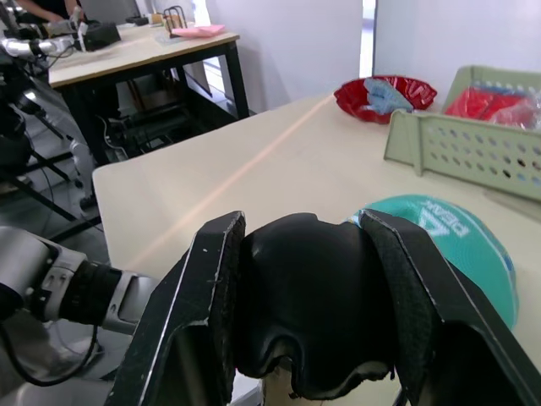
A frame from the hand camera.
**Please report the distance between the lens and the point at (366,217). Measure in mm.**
Looks like 93 mm.

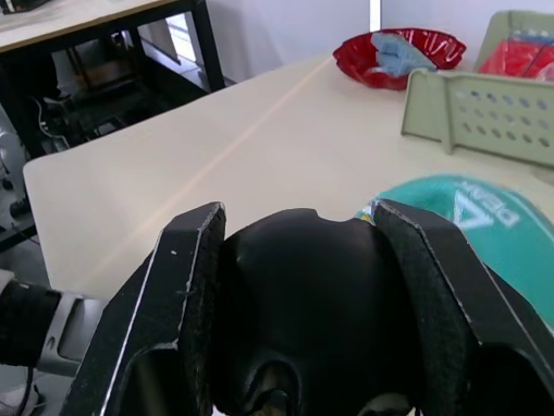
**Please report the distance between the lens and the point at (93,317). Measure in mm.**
Looks like 314 mm.

